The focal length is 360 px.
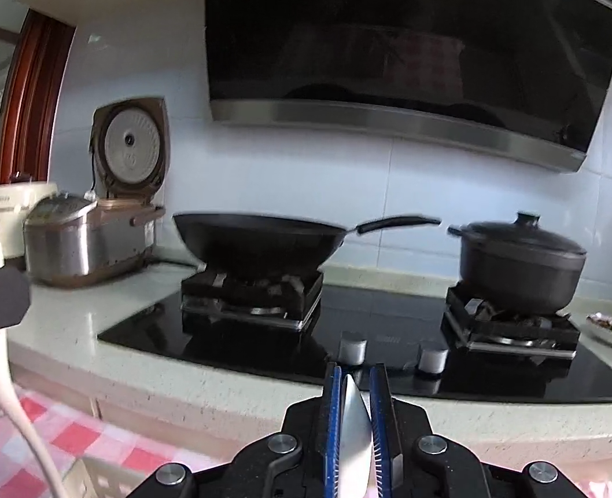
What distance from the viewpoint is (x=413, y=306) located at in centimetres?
70.6

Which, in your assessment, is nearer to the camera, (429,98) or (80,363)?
(80,363)

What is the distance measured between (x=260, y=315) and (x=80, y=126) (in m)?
1.00

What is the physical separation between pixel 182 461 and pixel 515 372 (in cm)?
45.8

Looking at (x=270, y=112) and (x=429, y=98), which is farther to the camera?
(x=270, y=112)

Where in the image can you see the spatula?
[356, 446]

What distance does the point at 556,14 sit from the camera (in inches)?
18.94

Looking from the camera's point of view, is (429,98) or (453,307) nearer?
(453,307)

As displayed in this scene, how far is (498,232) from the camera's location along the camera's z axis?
0.51 m

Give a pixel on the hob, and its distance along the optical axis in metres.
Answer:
[378,342], 0.510 metres

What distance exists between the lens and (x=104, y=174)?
0.90 m

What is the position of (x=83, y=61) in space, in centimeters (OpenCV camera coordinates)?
(-82.1, -69.2, 97.2)

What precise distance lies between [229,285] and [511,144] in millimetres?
673

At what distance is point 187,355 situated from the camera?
0.42 metres

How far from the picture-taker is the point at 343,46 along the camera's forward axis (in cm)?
65.9

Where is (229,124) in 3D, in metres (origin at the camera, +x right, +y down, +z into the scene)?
(-0.208, -0.334, 0.903)

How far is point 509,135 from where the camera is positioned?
0.69m

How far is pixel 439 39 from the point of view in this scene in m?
0.60

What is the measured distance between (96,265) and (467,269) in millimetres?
725
